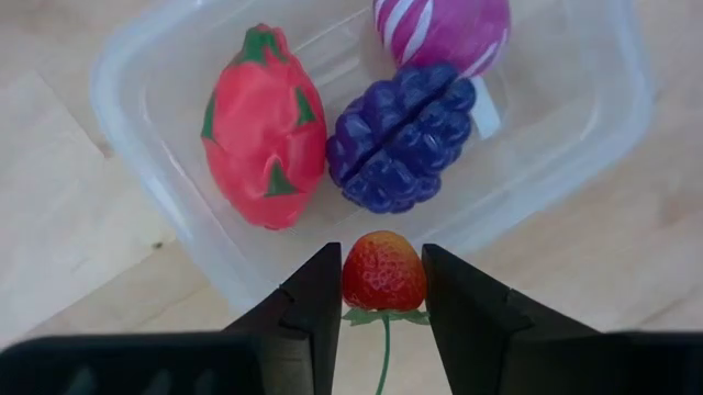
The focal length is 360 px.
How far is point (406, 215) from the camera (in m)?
0.18
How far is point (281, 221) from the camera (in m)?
0.13
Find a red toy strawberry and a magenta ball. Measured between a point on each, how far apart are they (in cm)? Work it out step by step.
Red toy strawberry: at (385, 280), depth ≈ 9.9 cm
Magenta ball: at (435, 31), depth ≈ 12.0 cm
Difference in the image plane ≈ 8.2 cm
Depth difference = 12.0 - 9.9 = 2.1 cm
Straight-line distance = sqrt(difference in the image plane^2 + depth difference^2) = sqrt(8.2^2 + 2.1^2) = 8.5 cm
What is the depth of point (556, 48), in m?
0.17
